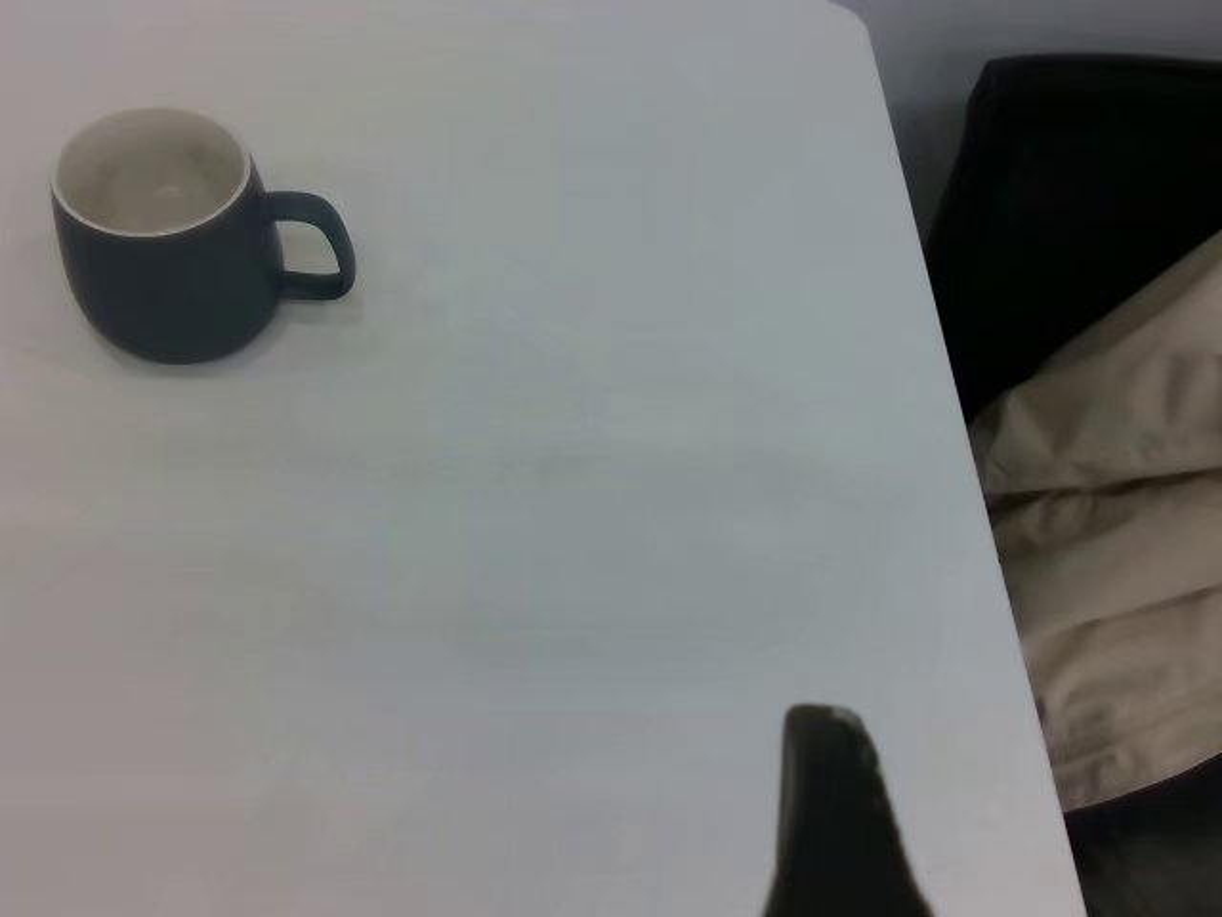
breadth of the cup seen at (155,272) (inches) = 4
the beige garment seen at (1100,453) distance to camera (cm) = 66
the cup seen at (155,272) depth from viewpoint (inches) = 20
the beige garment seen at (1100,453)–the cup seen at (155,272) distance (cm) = 51
